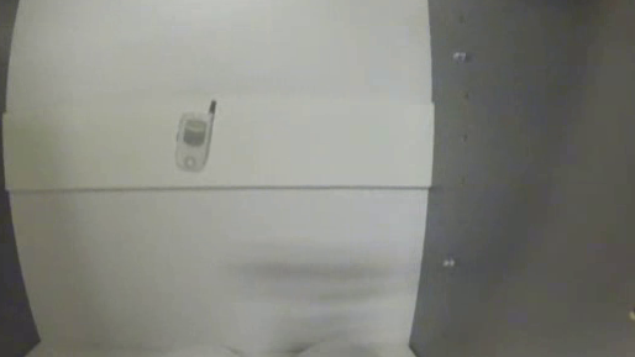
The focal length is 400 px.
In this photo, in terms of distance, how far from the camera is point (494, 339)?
18.4cm

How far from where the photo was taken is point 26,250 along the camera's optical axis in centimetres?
25.7

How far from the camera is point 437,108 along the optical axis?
0.927ft

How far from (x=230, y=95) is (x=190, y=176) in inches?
2.74

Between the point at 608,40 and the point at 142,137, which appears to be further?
the point at 142,137

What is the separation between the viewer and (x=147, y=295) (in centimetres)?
27.5

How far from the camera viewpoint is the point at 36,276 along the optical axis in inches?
10.22

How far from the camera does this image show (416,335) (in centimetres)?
29.2

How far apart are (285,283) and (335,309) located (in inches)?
1.82

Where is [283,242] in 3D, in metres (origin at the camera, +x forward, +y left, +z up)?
(0.285, 0.024, -0.052)

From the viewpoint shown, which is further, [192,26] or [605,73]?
[192,26]

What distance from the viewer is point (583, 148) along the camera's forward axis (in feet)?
0.440

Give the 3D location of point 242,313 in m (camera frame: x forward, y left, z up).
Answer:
(0.286, 0.056, -0.116)

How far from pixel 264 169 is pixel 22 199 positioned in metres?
0.192

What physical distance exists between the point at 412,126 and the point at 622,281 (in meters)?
0.203

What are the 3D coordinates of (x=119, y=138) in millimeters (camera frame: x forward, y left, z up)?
(262, 139, 36)

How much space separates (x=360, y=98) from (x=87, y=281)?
0.850 ft

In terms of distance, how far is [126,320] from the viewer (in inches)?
10.82

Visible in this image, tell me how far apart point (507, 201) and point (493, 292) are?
5.6cm

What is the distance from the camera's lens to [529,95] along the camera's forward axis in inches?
6.72
